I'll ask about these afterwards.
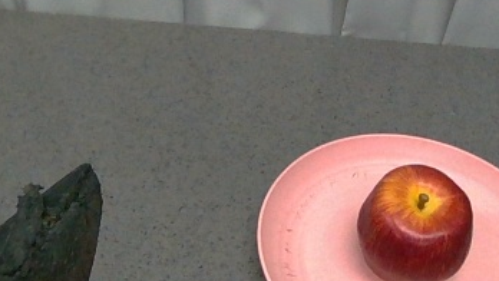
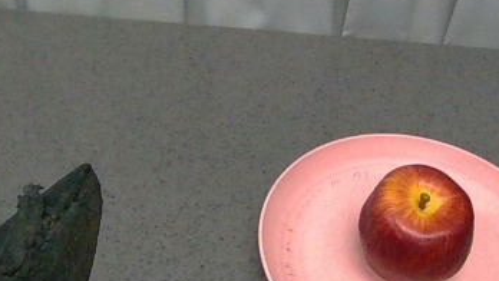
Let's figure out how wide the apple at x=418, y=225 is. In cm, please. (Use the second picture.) 7.4 cm
